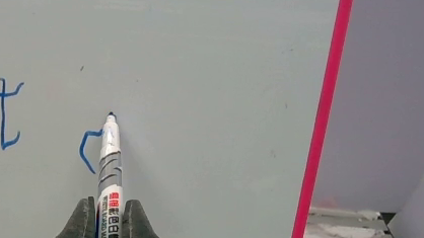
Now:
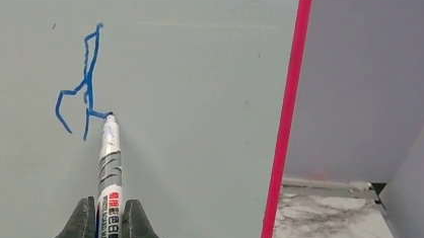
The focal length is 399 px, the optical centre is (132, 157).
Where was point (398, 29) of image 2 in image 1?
[411, 63]
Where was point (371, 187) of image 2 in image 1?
[380, 217]
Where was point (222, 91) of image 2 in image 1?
[248, 139]
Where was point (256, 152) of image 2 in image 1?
[279, 200]
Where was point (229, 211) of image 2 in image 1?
out of view
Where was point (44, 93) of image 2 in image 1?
[68, 133]
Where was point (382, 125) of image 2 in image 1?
[393, 155]
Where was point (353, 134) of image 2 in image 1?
[363, 163]
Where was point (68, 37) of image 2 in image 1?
[95, 80]
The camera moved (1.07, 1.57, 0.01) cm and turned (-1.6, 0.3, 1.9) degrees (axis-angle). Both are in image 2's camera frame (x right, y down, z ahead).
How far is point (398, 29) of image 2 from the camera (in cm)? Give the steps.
Same point in image 1: (411, 63)
Lens distortion: too large to triangulate
Depth by eye ≈ 46.8 cm
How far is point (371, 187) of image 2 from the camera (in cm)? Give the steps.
Same point in image 1: (380, 217)
Lens distortion: small
With the camera's turn undone = (380, 217) rotated by (1.6, -0.3, -1.9) degrees = (378, 197)
Disparity in y = 197 - 187 = 10 px
Pixels from centre = 197 - 157 = 40 px
Depth = (focal length · move down - pixels from centre · move ahead) / disparity = (399 · 1.57 - 40 · 0.01) / 10 = (626.43 - 0.4) / 10 = 626.03 / 10 = 62.6 cm
